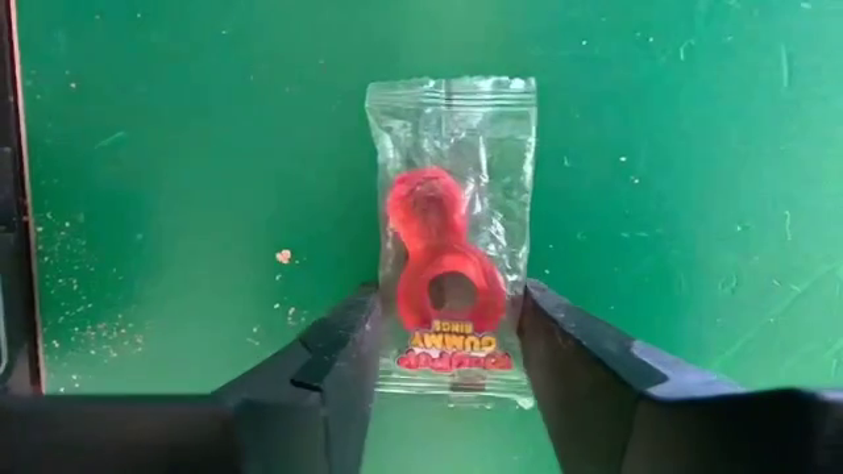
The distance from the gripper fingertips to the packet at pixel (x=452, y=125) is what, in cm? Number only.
5
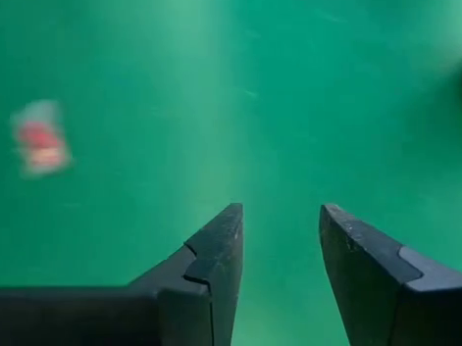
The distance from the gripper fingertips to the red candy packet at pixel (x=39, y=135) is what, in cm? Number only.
31
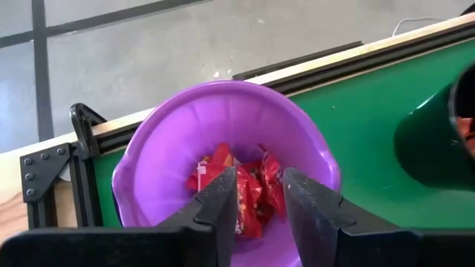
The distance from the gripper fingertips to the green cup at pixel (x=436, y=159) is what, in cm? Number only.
25
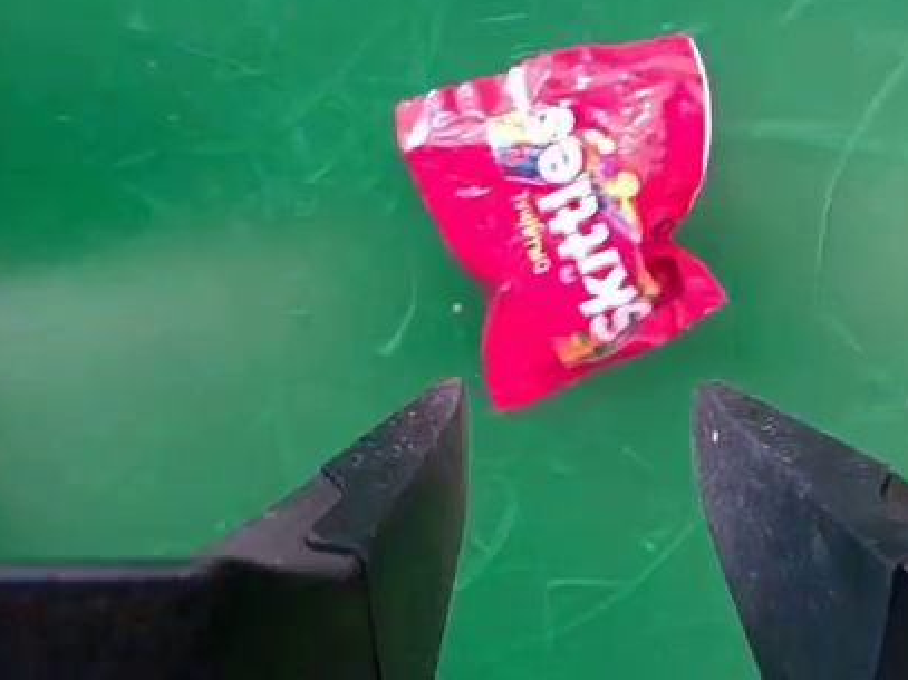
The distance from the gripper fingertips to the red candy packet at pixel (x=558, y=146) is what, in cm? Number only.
6
